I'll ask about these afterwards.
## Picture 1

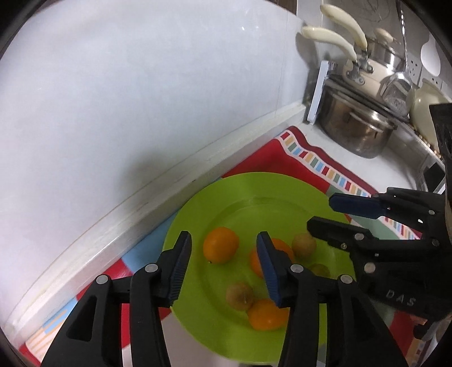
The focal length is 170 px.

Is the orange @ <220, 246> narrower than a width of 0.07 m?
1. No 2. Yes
2.
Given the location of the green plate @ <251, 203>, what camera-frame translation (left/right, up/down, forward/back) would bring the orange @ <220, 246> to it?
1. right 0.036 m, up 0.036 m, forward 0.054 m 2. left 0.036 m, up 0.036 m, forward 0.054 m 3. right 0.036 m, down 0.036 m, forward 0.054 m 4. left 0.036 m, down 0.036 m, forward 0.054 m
1.
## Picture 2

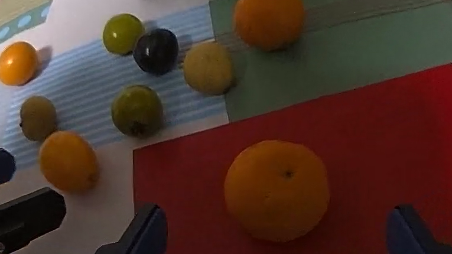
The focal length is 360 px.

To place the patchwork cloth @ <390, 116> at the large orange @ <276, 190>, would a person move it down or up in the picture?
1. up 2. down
2.
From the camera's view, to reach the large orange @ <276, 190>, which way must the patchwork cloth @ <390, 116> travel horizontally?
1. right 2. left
2.
